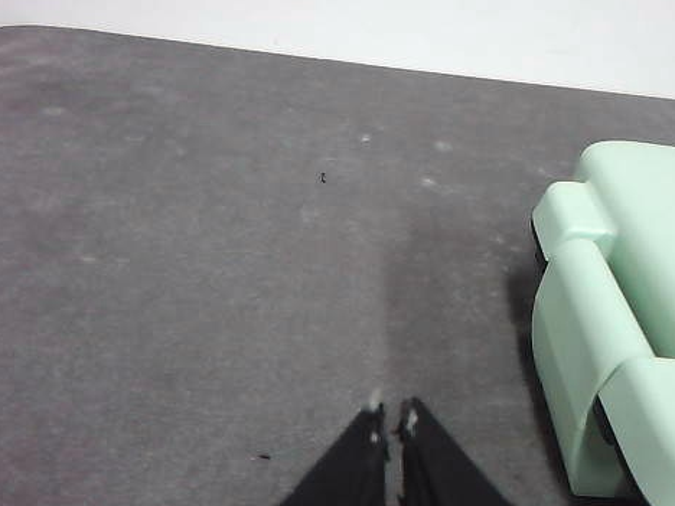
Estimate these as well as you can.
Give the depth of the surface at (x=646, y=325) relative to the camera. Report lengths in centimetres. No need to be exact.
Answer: 23 centimetres
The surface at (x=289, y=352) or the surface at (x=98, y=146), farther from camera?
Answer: the surface at (x=98, y=146)
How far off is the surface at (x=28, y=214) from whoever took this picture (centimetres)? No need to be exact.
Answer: 39 centimetres
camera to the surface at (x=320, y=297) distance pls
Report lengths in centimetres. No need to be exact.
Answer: 35 centimetres
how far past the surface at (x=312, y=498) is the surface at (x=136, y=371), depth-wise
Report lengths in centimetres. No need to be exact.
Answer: 21 centimetres
